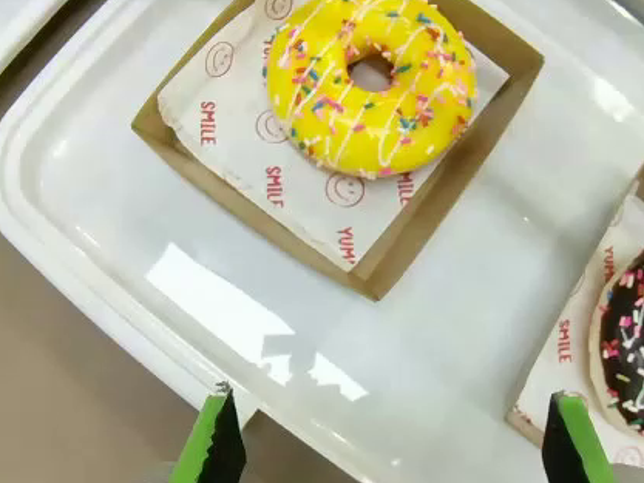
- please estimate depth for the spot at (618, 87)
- 0.272 m
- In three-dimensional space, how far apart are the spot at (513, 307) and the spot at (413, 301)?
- 0.048 m
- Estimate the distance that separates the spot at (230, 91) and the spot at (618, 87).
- 0.207 m
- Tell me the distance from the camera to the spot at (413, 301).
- 0.249 m
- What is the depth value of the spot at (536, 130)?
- 0.265 m
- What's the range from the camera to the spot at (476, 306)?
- 0.249 m
